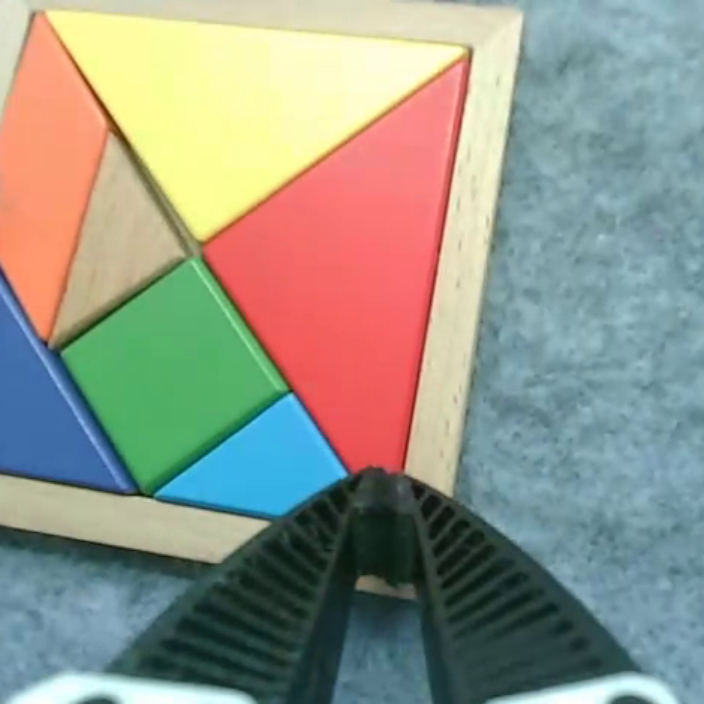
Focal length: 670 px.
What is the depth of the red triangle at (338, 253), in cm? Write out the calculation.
Real span ≈ 4.4 cm
Edges: (220, 234), (435, 270)
Apparent span = √((435 − 220)² + (270 − 234)²) = 218 px
Distance = focal length × real span / apparent span = 670 × 4.4 / 218 = 13.5 cm
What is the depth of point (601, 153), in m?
0.140
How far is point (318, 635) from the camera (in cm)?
9.0
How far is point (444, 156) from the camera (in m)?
0.135
